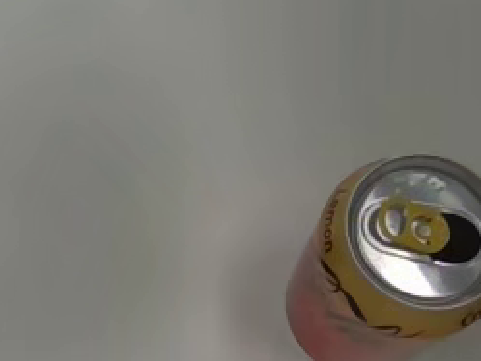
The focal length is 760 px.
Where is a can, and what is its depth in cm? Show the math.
Pixel: (389, 263)
Opposite edges: (347, 177), (433, 339)
Apparent span = √((433 - 347)² + (339 - 177)²) = 183 px
Actual span ≈ 6.2 cm
Distance from the camera = focal length · actual span / apparent span = 760 · 6.2 / 183 = 25.7 cm
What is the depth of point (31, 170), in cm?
39.7
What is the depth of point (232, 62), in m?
0.414
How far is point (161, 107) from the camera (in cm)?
40.7
